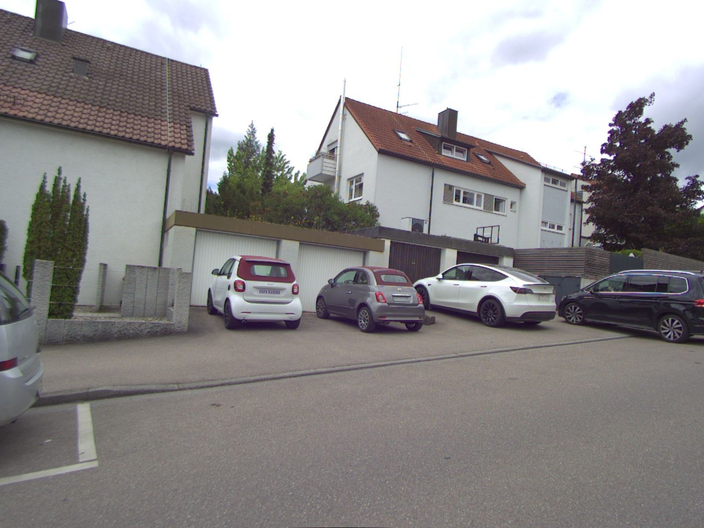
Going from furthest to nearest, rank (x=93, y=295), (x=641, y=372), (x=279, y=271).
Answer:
1. (x=93, y=295)
2. (x=279, y=271)
3. (x=641, y=372)

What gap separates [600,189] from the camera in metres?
30.5

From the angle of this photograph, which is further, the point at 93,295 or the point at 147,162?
the point at 147,162

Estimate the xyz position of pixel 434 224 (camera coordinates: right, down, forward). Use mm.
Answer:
(4447, -2081, 23638)

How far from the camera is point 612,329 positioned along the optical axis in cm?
1155

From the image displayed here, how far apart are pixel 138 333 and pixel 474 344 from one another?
6597mm

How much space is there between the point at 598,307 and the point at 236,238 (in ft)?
33.9

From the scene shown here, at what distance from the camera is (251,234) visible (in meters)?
12.6

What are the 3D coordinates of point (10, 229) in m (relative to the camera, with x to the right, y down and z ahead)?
(-9.59, -0.92, 12.02)

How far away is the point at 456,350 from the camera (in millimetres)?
8371

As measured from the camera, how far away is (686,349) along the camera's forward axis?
883cm

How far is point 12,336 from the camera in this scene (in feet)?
11.2

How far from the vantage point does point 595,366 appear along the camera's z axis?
7.11 m

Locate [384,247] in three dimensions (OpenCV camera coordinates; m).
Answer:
(1.13, -0.55, 15.00)

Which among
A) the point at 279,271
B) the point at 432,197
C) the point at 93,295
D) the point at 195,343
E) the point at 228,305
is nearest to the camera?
the point at 195,343

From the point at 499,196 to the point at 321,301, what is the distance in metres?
18.3

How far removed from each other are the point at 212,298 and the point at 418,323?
5.10 metres

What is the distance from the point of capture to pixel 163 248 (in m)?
12.6

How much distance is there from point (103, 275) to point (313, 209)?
11218mm

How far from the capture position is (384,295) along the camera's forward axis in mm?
10120

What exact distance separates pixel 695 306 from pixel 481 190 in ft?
53.5

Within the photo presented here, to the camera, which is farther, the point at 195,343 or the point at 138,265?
the point at 138,265

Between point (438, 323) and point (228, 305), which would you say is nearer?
point (228, 305)
